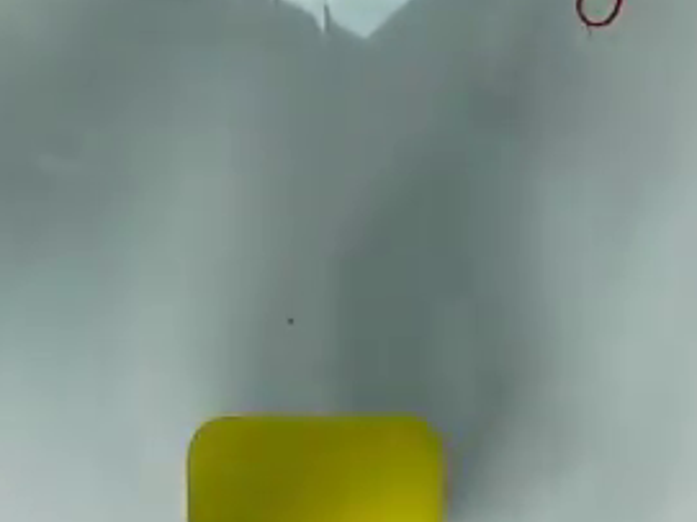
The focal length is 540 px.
From the viewpoint of this shot, is the spot at pixel (677, 441) under 40 cm away? Yes or no?
Answer:
yes
If I'm looking through this camera, how far away is the spot at pixel (412, 129)? (Unit: centimetres) Roughly is fine. Leave out the unit.
Answer:
18
Give me the range from the camera to the spot at pixel (127, 410). (Unit: centimetres) Roughly is fine. Leave out the unit.
Answer:
16
Please report the distance between the lens and the spot at pixel (29, 255). (Unit: centimetres) Roughly is fine. Leave out the unit.
Answer:
18
depth from camera for the spot at pixel (572, 356)
(Unit: centimetres) Roughly is fine. Leave out the unit.
Answer:
16
Distance, the spot at pixel (572, 356) to the spot at pixel (376, 369)? (Unit: centimetres) Roughly is fine. Leave out the unit.
Answer:
6
